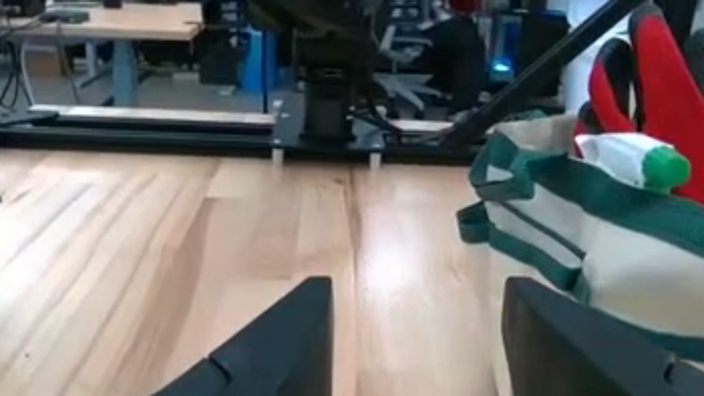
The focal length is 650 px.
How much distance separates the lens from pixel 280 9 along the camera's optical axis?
0.485 metres

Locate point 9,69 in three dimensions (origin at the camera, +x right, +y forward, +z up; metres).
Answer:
(-1.119, 2.134, 0.421)

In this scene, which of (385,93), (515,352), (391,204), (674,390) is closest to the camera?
(674,390)

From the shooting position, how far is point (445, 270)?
510 millimetres

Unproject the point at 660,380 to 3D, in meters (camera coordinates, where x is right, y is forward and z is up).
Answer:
(0.032, 0.067, -0.019)

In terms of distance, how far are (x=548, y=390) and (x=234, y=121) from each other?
766 mm

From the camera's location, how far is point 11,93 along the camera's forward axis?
2231 millimetres

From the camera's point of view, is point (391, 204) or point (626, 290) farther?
point (391, 204)

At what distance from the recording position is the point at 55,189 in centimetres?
62.2

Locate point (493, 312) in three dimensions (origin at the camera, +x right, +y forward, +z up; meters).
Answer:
(0.072, 0.331, -0.058)

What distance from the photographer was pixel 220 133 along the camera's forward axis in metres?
0.777

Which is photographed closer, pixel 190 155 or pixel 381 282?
pixel 381 282

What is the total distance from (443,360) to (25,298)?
11.15 inches

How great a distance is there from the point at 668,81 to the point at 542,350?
0.271 m

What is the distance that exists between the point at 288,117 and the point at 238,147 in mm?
77

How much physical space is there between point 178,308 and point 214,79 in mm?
1845

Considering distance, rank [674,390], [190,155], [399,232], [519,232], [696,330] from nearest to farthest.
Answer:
[674,390]
[696,330]
[519,232]
[399,232]
[190,155]

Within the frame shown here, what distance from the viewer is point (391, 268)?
509 millimetres

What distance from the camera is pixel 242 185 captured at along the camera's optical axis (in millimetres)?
653

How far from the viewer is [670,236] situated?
0.246m

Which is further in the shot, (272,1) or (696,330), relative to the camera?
(272,1)

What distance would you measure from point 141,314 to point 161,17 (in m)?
1.986

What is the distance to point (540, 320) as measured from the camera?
0.283ft
